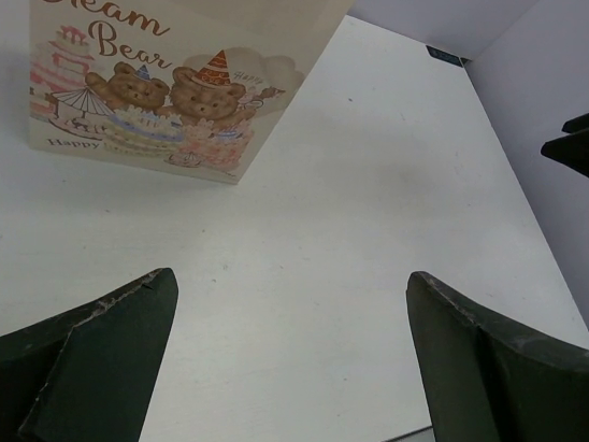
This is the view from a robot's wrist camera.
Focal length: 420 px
please estimate depth for point <454, 8>
No need to be exact. Answer in a sentence. -> It's about 840 millimetres away.
please estimate depth for point <250, 123>
No need to be exact. Answer in a sentence. -> It's about 390 millimetres away.
please estimate depth for point <566, 301>
No need to be exact. Answer in a sentence. -> It's about 726 millimetres away.
please estimate depth for point <536, 253>
No need to be exact. Answer in a sentence. -> It's about 750 millimetres away.
